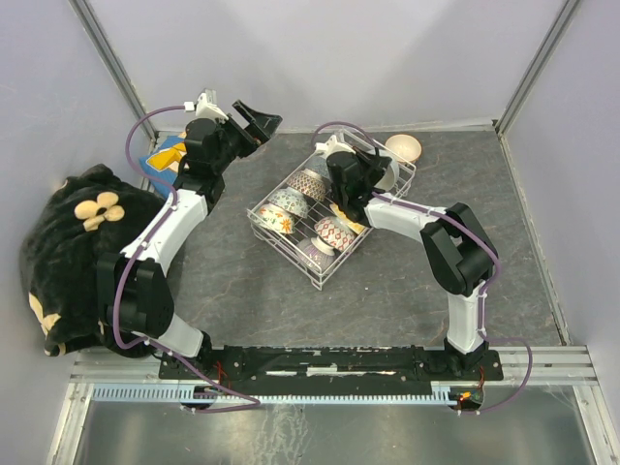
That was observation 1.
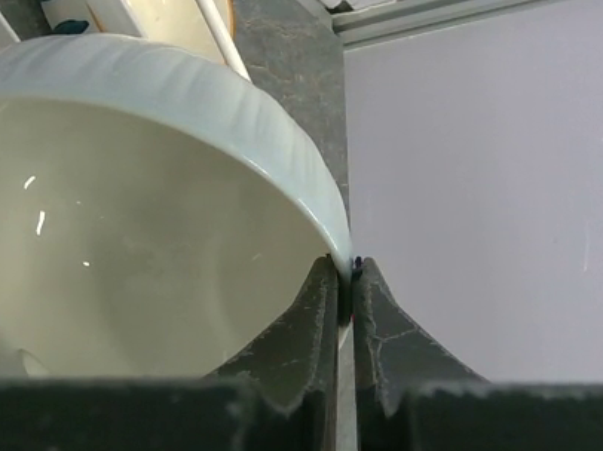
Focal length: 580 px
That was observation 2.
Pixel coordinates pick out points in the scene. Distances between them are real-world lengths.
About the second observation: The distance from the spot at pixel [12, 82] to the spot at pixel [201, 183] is 2.8 inches.
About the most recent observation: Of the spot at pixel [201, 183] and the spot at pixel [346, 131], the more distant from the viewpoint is the spot at pixel [346, 131].
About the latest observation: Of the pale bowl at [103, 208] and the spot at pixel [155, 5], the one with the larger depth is the spot at pixel [155, 5].
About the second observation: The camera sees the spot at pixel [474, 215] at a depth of 22.5 inches.
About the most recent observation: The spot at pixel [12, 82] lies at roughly 4.4 inches from the camera.
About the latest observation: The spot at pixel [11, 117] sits 6.0 inches from the camera.
